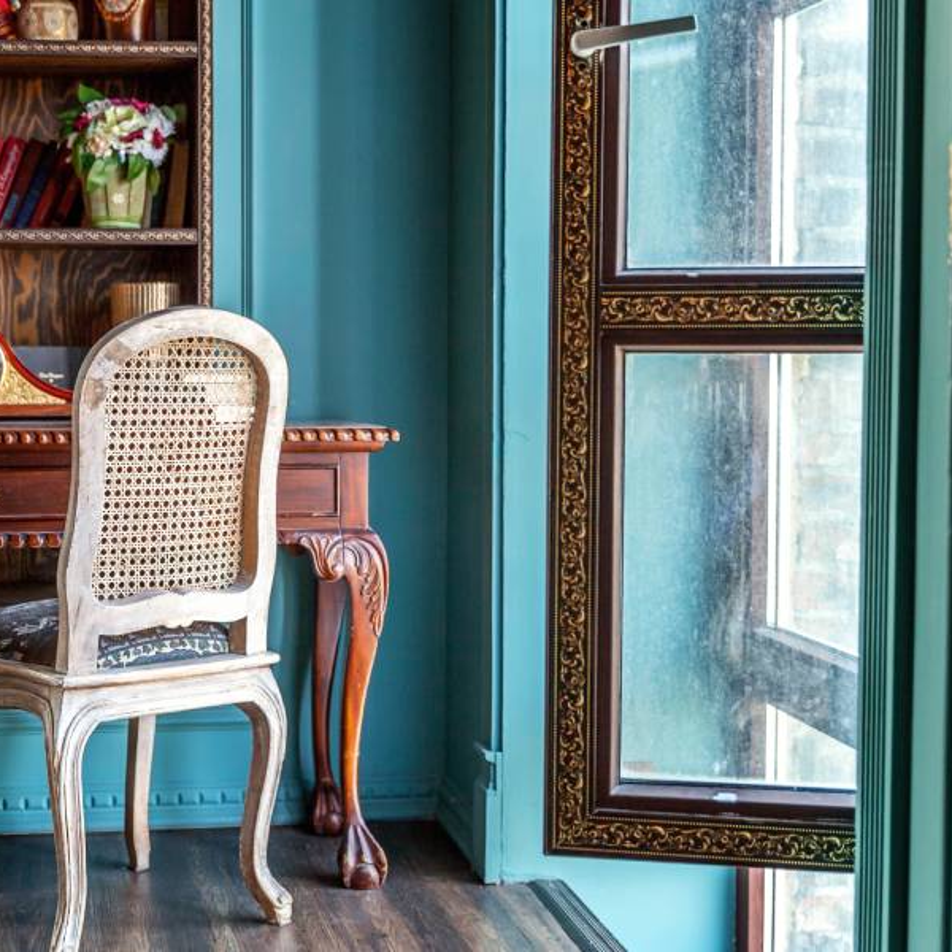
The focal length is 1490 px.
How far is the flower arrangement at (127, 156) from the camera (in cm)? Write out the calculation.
Edge pixels: (94, 88), (95, 229)
Real span: about 28.3 cm
Span in the image = sqrt((95 - 94)^2 + (229 - 88)^2) = 141 px
Distance from the camera = focal length * real span / span in the image = 1490 * 28.3 / 141 = 299.1 cm
